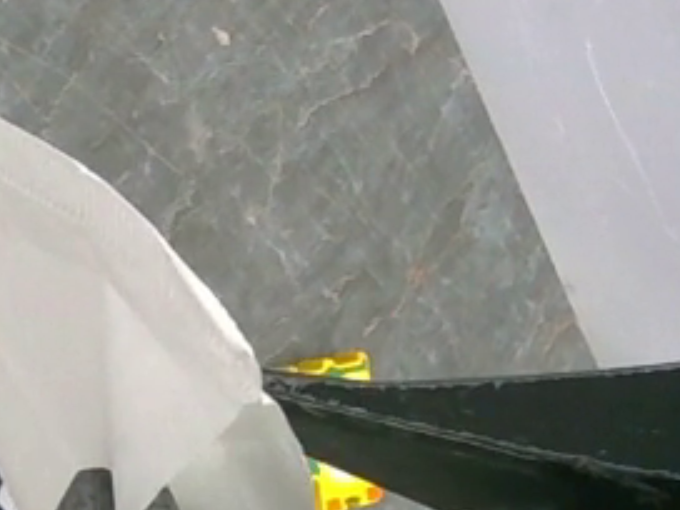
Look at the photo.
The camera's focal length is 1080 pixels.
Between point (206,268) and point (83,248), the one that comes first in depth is point (83,248).
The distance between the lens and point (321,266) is 20.7 in.
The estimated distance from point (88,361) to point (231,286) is 13.5 in.
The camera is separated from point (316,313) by 20.5 in.
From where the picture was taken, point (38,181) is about 5.8 in away.
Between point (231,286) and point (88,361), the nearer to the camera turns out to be point (88,361).
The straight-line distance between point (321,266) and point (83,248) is 15.0 in.
